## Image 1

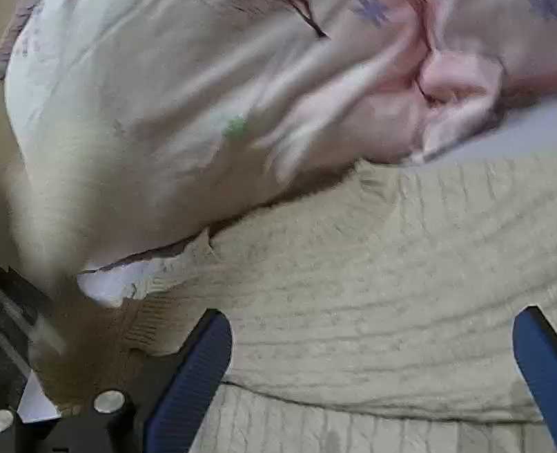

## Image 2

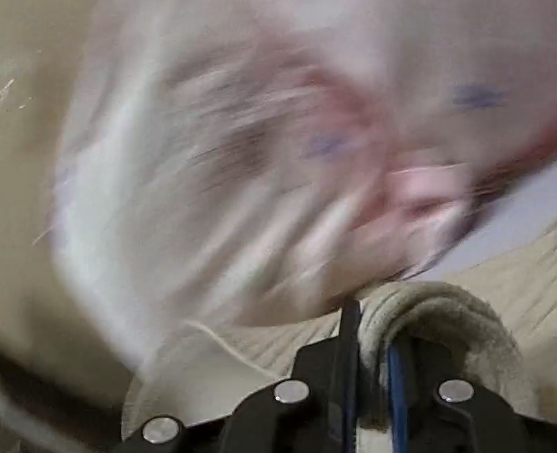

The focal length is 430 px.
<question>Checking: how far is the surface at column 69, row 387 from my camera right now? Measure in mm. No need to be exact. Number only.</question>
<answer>1102</answer>
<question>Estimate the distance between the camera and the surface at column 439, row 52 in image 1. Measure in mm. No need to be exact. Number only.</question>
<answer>265</answer>
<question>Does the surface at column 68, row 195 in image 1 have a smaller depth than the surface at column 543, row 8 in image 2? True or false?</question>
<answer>false</answer>
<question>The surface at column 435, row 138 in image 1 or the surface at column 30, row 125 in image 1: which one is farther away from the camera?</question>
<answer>surface at column 30, row 125 in image 1</answer>
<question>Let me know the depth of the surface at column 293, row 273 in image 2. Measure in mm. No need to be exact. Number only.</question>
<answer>368</answer>
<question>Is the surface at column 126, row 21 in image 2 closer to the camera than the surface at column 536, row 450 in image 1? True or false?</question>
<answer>false</answer>
